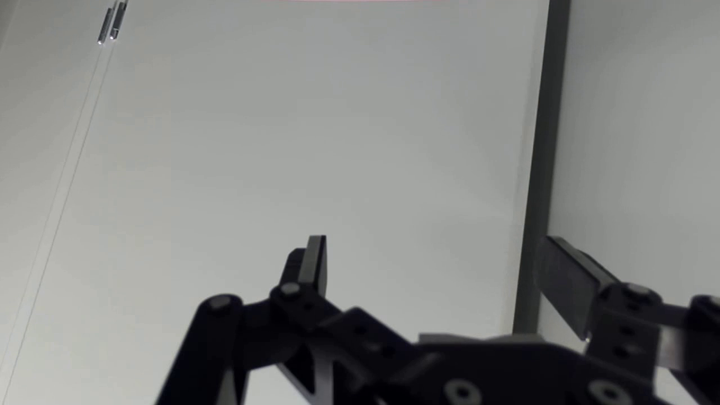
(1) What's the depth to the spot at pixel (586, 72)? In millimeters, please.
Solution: It's about 225 millimeters away.
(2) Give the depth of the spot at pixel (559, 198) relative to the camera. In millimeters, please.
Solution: Looks like 217 millimeters.
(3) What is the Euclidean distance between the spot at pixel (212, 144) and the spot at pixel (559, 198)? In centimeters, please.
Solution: ~32.1 centimeters
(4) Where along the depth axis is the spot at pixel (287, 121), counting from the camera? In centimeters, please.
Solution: Somewhere near 34.4 centimeters.
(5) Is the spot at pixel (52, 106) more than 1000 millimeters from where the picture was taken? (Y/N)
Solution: N.
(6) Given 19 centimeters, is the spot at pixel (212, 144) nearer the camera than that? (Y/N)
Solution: N.
